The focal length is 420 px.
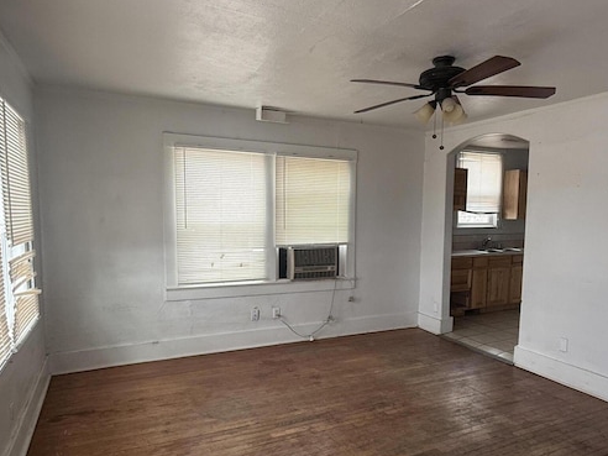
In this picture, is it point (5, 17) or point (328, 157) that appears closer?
point (5, 17)

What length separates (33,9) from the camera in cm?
229

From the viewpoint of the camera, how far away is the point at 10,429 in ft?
7.83

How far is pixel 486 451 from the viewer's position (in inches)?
98.6

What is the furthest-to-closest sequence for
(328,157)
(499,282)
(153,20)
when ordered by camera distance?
(499,282) → (328,157) → (153,20)

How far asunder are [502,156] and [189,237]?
5.08 m

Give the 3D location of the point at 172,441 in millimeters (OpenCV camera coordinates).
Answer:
(-842, 1379, 2717)

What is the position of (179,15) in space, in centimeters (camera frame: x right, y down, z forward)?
(-62, -107, 227)

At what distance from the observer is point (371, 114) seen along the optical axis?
4418mm

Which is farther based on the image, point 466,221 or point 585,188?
point 466,221

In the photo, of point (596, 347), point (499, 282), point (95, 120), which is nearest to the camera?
point (596, 347)

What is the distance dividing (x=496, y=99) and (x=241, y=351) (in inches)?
135

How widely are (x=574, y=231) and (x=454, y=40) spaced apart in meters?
2.16

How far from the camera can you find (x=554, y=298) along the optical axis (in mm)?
3666

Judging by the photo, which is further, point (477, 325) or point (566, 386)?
point (477, 325)

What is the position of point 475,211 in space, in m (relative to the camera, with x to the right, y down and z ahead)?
(2.70, -0.25, 6.51)

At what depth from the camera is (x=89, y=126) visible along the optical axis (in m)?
3.93

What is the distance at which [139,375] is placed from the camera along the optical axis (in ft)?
12.6

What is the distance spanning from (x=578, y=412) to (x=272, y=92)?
3.52 meters

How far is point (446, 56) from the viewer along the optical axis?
2.64 metres

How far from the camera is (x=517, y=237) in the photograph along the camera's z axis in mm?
6931

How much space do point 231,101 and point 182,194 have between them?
1.00 metres

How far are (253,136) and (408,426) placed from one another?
10.2 ft
